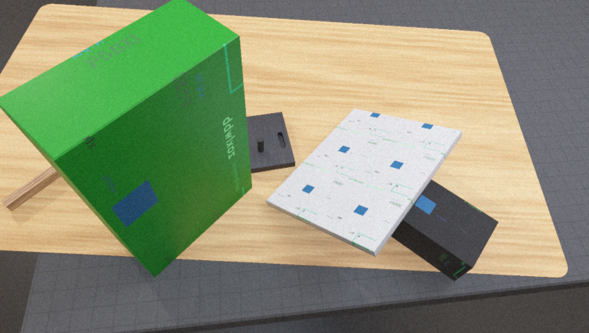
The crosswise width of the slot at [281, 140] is 6 millimetres.
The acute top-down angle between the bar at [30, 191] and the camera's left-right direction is 50 deg.
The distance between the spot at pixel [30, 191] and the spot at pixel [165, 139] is 226 millimetres.
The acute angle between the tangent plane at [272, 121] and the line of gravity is 90 deg.
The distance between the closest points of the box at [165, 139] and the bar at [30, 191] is 97 millimetres.
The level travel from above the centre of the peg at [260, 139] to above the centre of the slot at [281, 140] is 26 millimetres.
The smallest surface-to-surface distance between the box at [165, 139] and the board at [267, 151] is 10 millimetres.
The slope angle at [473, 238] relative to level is 0 deg.
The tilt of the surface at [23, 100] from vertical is 90 deg.
